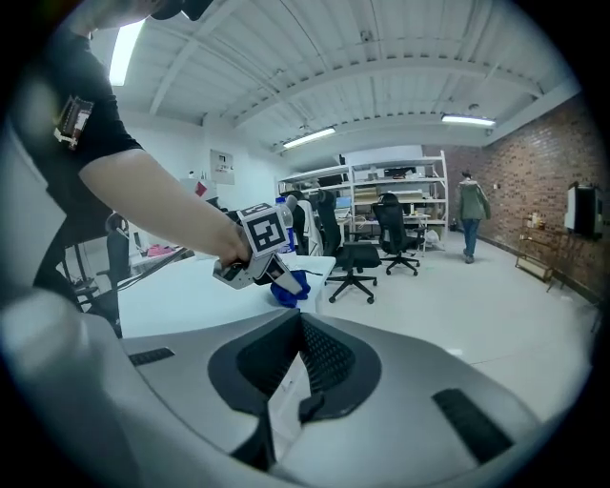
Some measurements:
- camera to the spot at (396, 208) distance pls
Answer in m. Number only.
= 1.56
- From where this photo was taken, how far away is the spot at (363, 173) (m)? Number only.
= 3.98
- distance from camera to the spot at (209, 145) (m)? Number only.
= 1.93
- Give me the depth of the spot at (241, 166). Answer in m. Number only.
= 2.58
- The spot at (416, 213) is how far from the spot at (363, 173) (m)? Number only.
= 2.26
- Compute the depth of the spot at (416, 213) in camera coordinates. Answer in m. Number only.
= 2.31
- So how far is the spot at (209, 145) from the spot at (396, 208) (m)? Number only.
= 3.02
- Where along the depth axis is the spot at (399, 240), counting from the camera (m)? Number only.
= 1.68
